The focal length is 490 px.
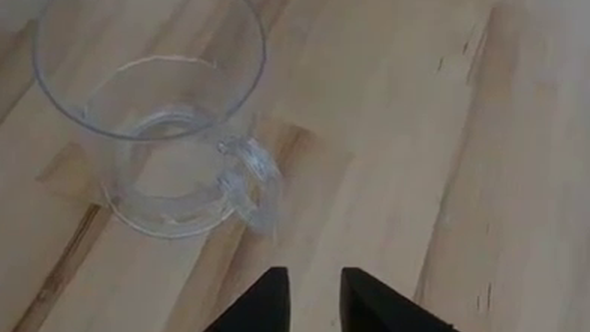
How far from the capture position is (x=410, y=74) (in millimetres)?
271

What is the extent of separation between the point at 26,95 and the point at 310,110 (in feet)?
0.457

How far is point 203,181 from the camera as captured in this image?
0.735 ft

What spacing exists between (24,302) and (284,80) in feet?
0.524

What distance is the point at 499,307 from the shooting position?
213 millimetres

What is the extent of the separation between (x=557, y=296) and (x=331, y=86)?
14.8 centimetres

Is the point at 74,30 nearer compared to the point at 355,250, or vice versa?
the point at 355,250

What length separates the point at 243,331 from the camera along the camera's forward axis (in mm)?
72

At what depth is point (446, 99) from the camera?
0.871 ft

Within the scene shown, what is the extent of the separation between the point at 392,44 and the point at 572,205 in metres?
0.125

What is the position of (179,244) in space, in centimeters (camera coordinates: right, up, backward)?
(-5.0, -3.4, -20.8)

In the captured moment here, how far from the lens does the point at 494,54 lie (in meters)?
0.286

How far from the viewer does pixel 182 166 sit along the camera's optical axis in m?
0.226

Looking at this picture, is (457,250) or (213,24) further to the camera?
(213,24)

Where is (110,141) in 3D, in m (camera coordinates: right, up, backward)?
(-0.087, 0.011, -0.228)

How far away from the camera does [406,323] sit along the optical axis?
75mm

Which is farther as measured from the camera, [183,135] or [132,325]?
[183,135]

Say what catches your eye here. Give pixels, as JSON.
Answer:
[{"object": "clear glass", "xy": [153, 102]}]
